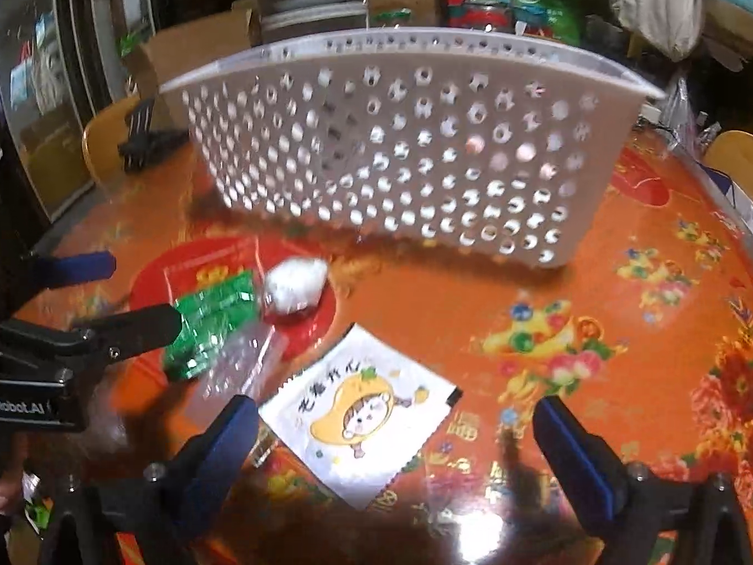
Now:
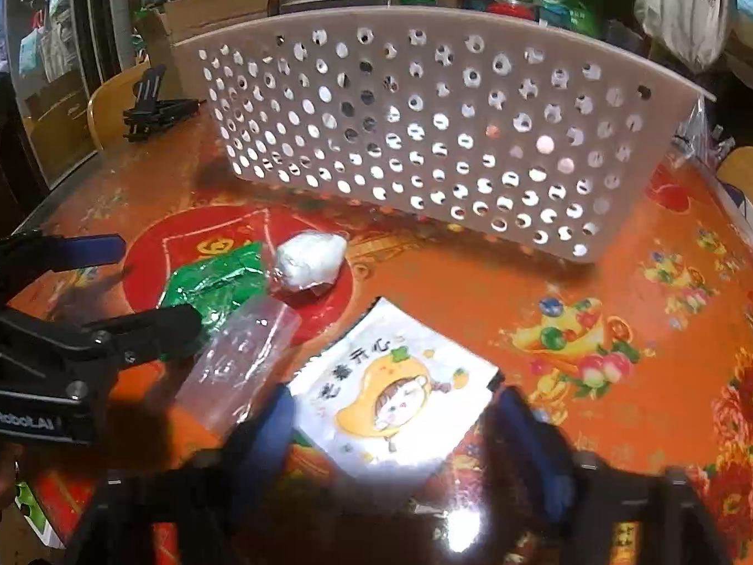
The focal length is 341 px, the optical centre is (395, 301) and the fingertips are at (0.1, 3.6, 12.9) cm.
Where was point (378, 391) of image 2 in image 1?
[348, 405]
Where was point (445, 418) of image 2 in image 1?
[406, 428]
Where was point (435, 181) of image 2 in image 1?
[406, 203]
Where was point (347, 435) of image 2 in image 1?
[319, 443]
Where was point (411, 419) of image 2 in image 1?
[376, 429]
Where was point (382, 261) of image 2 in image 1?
[363, 280]
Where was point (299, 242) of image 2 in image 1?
[284, 269]
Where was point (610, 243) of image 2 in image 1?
[581, 245]
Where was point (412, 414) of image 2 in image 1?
[377, 425]
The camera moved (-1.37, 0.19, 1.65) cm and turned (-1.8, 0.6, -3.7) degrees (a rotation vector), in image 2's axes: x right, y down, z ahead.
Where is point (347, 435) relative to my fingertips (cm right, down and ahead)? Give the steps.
Same point in image 1: (319, 443)
Lens distortion: too large to triangulate
Depth by eye ≈ 11.6 cm
Right of the camera ≈ -1.7 cm
Down from the camera ≈ 4.9 cm
From the fingertips = (right, down, depth) − fingertips = (-1.7, 4.9, 11.6) − (0.1, 3.6, 12.9) = (-1.8, 1.3, -1.3) cm
Is that point where the fingertips would close? yes
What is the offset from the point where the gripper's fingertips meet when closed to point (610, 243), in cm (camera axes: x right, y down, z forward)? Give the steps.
Same point in image 1: (581, 245)
Lens distortion: too large to triangulate
Depth by eye ≈ 15.5 cm
Right of the camera ≈ 11.5 cm
Down from the camera ≈ -3.1 cm
From the fingertips = (right, down, depth) − fingertips = (11.5, -3.1, 15.5) − (0.1, 3.6, 12.9) = (11.4, -6.7, 2.6) cm
Is that point where the fingertips would close? no
